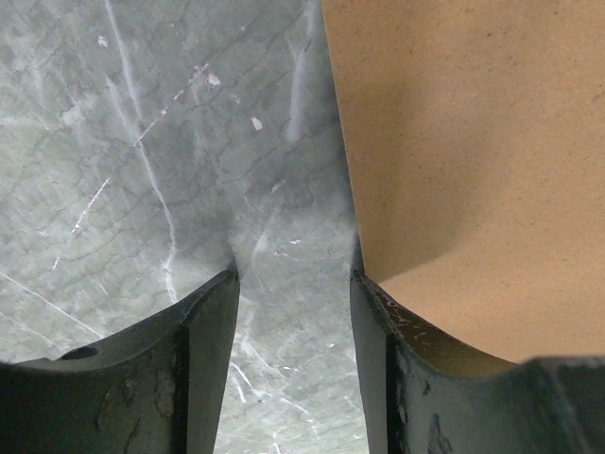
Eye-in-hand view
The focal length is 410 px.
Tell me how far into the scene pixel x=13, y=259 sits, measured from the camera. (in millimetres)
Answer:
148 millimetres
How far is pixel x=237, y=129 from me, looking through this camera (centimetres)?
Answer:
11.4 centimetres
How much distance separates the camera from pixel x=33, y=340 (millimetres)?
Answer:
179 millimetres
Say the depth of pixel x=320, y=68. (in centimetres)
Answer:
10.3 centimetres
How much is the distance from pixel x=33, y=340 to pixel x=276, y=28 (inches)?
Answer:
6.6 inches
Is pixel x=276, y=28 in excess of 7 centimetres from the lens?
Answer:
Yes
